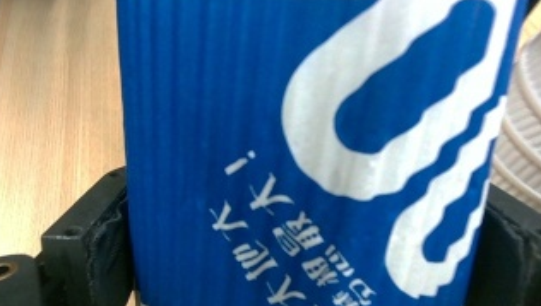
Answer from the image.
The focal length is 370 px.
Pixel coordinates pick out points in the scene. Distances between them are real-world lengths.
est. distance pixel column 521, row 247 to pixel column 11, row 33 - 30.8 cm
pixel column 163, row 76 z-depth - 5.2 cm
depth reading for pixel column 132, row 33 - 5.5 cm
nearer item, pixel column 11, row 33 vs pixel column 16, row 163 - pixel column 16, row 163
